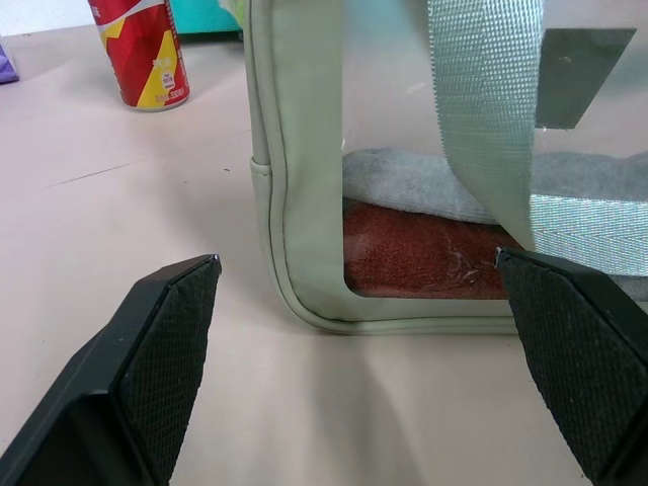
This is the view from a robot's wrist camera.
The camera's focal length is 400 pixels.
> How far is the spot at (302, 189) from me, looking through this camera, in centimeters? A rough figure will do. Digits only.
13
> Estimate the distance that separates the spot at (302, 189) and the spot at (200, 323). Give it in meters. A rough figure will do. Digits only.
0.06
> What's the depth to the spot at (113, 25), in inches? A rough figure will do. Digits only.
11
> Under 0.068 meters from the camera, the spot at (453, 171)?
No
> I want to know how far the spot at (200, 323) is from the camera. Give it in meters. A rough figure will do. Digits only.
0.09
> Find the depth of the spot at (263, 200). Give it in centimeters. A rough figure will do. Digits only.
13
